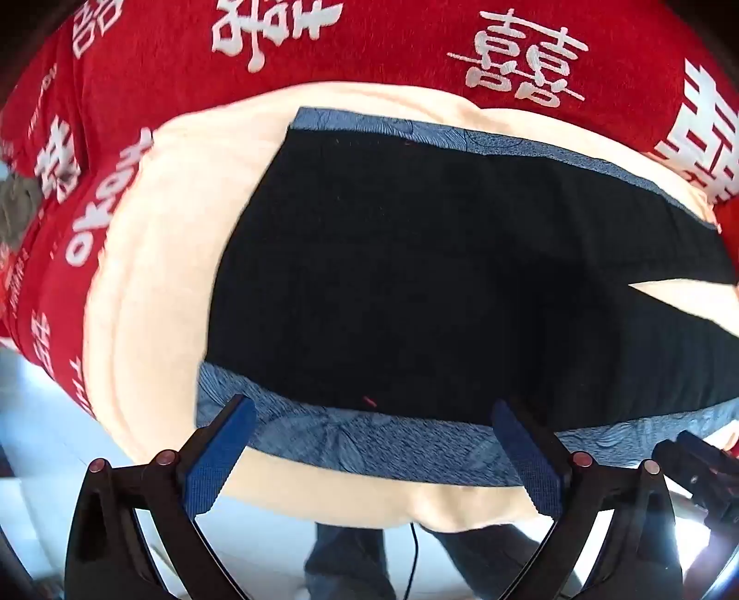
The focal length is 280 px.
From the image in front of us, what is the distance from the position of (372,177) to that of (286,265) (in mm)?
102

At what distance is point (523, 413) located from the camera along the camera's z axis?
8.7 centimetres

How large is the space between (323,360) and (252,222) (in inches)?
4.75

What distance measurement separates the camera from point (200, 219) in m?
0.23

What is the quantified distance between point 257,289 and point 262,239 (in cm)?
4.0

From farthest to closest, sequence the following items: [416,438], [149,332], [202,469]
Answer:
[149,332] > [416,438] > [202,469]

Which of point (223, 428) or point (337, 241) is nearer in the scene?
point (223, 428)

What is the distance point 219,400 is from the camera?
0.17 m

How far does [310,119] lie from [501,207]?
20.5 centimetres

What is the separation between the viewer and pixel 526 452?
0.07 meters

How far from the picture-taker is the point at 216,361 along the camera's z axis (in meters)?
0.18

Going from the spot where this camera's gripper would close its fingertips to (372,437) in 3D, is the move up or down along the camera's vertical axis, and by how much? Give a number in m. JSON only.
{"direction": "down", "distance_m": 0.043}

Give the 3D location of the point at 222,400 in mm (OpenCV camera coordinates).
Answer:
(-103, 60, 172)

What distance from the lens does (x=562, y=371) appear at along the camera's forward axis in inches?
6.65

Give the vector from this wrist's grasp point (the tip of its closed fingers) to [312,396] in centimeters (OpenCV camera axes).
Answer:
(-3.7, 1.8, 4.3)

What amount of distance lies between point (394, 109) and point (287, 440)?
0.34 meters

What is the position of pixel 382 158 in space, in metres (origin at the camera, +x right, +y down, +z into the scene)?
(0.010, -0.137, 0.224)

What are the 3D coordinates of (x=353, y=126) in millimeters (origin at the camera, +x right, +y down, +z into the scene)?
(-17, -184, 237)

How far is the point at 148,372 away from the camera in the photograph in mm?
205

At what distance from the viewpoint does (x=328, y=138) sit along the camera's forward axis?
23.0cm

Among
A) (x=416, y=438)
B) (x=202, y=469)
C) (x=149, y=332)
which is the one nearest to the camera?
(x=202, y=469)

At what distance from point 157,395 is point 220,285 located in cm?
12.8

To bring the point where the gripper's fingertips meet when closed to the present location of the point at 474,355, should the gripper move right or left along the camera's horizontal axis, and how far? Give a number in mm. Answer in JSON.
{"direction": "right", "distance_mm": 68}

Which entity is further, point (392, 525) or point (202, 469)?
point (392, 525)

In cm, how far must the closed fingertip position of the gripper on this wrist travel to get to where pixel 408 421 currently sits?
5.6

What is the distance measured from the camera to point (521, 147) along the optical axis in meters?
0.22

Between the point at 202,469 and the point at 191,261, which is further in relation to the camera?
the point at 191,261
